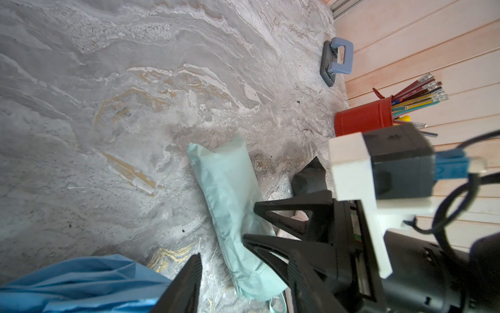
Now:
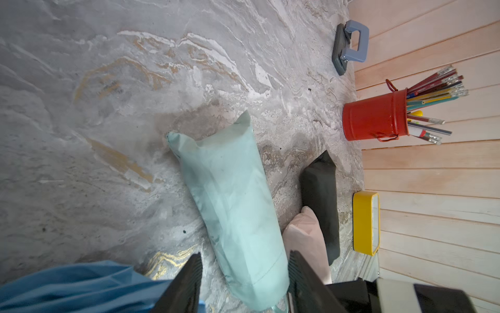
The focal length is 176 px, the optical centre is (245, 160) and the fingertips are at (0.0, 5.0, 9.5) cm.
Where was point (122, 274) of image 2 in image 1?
[128, 268]
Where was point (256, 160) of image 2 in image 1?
[250, 167]
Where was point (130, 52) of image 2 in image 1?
[137, 83]
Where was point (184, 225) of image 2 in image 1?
[183, 225]
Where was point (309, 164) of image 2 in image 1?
[301, 170]
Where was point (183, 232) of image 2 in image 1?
[182, 231]
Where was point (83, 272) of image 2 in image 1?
[97, 263]
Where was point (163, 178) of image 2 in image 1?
[164, 184]
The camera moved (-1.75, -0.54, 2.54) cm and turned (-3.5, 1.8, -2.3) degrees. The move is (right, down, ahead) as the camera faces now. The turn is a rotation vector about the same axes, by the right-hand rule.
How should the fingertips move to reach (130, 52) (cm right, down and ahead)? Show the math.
In image 1: (137, 83)
Lens distortion: small
With the camera's turn undone = (137, 83) rotated by (3.5, -1.8, 2.3) degrees = (129, 63)
Shift in y = 63 - 52 = 11 px
Pixels from centre = 63 - 160 = -97 px
Depth = (focal length * move down - pixels from centre * move ahead) / shift = (176 * (-0.54) - (-97) * 2.54) / 11 = (-95.04 - (-246.38)) / 11 = 151.34 / 11 = 13.8 cm
Right of the camera: about -9.1 cm
Down from the camera: about -8.0 cm
Offset = (right, down, depth) - fingertips = (-9.1, -8.0, 13.8) - (0.0, 5.0, 9.5) = (-9.1, -13.0, 4.3) cm
Between the fingers? no
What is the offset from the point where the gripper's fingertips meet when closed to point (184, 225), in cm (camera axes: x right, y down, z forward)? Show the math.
In image 1: (183, 225)
Lens distortion: small
With the camera's turn undone = (183, 225) rotated by (3.5, -1.8, 2.3) degrees = (176, 211)
Shift in y = 211 - 225 = -14 px
Pixels from centre = 211 - 160 = 51 px
Depth = (focal length * move down - pixels from centre * move ahead) / shift = (176 * (-0.54) - 51 * 2.54) / (-14) = (-95.04 - 129.54) / (-14) = -224.58 / (-14) = 16.0 cm
Right of the camera: about -5.6 cm
Down from the camera: about 5.6 cm
Offset = (right, down, depth) - fingertips = (-5.6, 5.6, 16.0) - (0.0, 5.0, 9.5) = (-5.6, 0.6, 6.5) cm
Between the fingers? no
